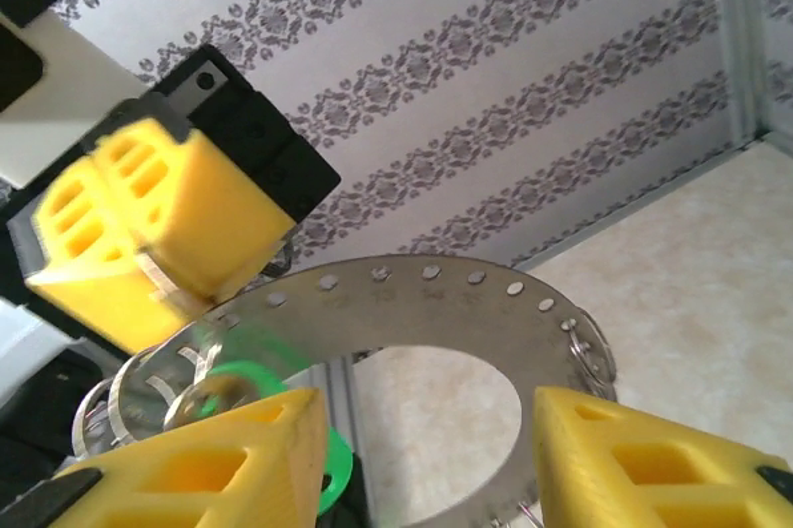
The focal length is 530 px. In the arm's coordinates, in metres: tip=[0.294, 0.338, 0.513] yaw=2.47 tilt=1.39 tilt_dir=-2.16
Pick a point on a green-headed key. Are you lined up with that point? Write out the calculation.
Green-headed key: pixel (266, 379)
Going straight down, the gripper lands: below the picture
Gap right in the picture ≈ -0.030 m
Gap up in the picture ≈ 0.008 m
Picture right, in the arm's axes = (cos(yaw), sin(yaw)) = (cos(2.47), sin(2.47)) = (-0.783, 0.622)
Picture up, in the arm's axes = (-sin(yaw), cos(yaw)) = (-0.622, -0.783)
Move = gap right × picture right + gap up × picture up = -0.030 × (-0.783, 0.622) + 0.008 × (-0.622, -0.783) = (0.019, -0.025) m
Goal = tip + move = (0.294, 0.338) + (0.019, -0.025) = (0.313, 0.313) m
Distance to move = √(0.019² + (-0.025)²) = 0.031 m
Lined up (within 0.02 m)? 0.031 ≥ 0.02, so no
